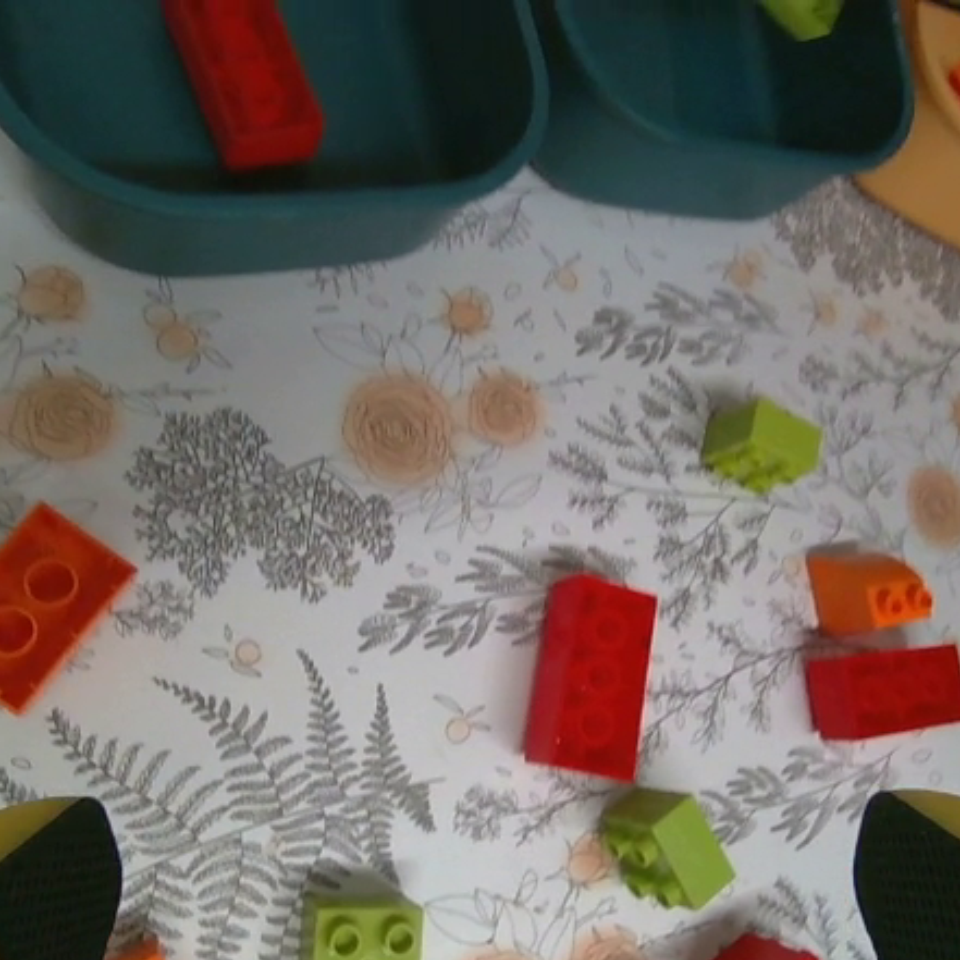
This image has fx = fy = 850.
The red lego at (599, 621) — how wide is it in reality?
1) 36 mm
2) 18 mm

1) 36 mm

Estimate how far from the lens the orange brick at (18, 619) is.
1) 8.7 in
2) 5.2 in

1) 8.7 in

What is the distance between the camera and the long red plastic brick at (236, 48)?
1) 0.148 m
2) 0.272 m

2) 0.272 m

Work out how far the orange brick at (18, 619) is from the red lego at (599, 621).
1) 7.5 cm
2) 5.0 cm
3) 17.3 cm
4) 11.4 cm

3) 17.3 cm

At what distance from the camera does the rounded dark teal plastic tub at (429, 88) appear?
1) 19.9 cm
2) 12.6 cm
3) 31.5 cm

3) 31.5 cm

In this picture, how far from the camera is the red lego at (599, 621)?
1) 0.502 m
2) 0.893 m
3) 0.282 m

3) 0.282 m

